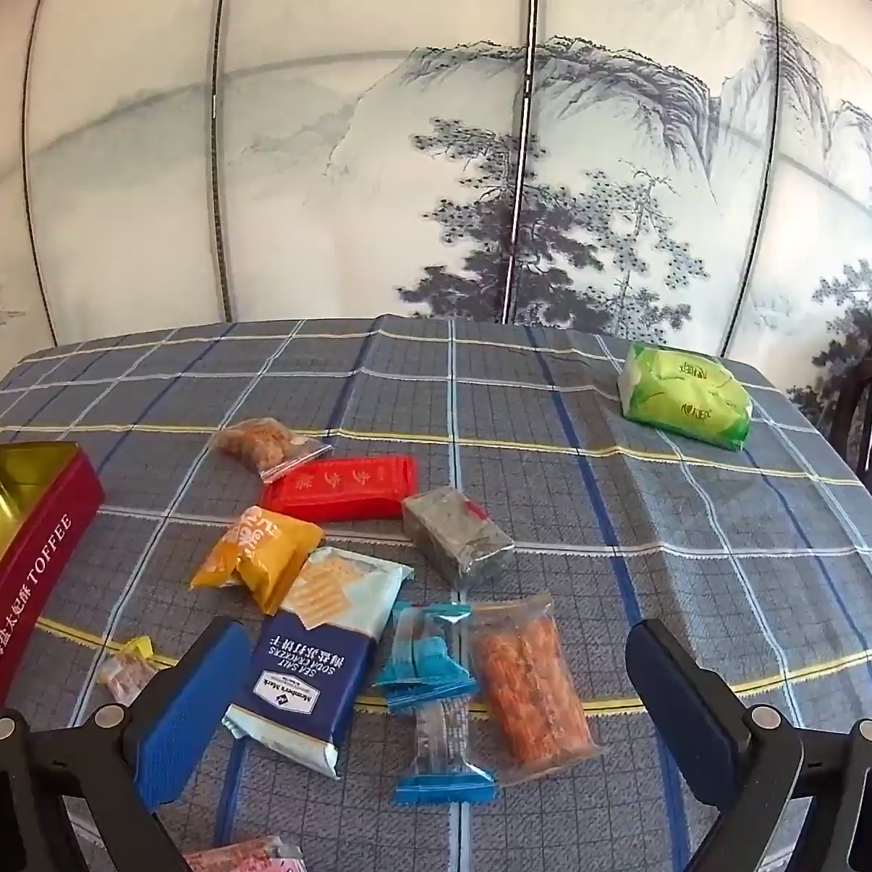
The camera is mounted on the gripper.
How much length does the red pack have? 108mm.
